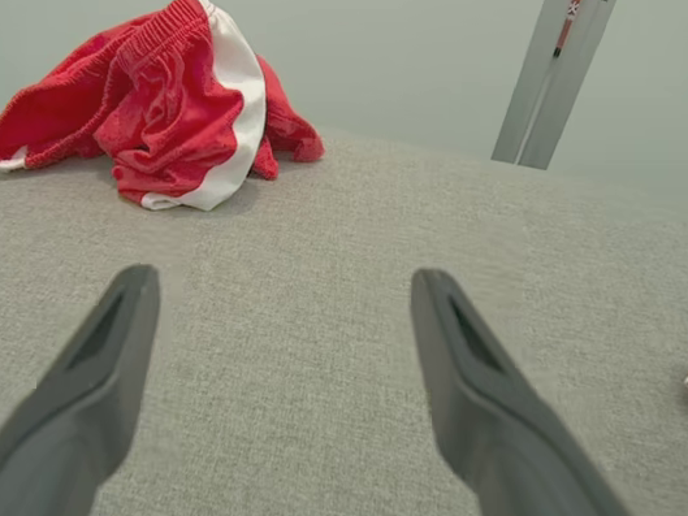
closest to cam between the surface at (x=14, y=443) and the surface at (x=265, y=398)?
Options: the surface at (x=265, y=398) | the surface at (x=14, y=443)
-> the surface at (x=14, y=443)
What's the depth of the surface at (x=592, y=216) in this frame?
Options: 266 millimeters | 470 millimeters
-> 470 millimeters
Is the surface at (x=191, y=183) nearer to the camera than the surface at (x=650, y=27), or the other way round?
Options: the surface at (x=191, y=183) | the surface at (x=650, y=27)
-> the surface at (x=191, y=183)
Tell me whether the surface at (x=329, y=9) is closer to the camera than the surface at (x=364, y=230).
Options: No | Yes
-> No
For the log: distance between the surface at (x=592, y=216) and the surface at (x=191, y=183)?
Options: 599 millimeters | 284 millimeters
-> 284 millimeters
